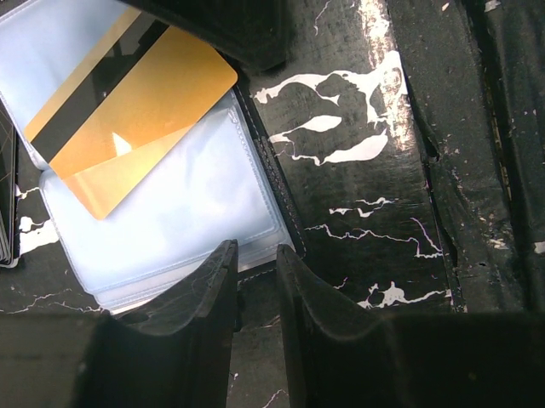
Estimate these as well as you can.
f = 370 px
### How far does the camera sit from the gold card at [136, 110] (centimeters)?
14.9 cm

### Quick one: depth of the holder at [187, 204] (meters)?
0.150 m

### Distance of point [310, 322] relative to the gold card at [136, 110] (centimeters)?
11.7 cm

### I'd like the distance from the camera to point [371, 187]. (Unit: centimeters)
15.3 cm

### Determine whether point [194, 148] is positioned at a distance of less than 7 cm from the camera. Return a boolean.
false

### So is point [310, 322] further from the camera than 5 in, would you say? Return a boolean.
false

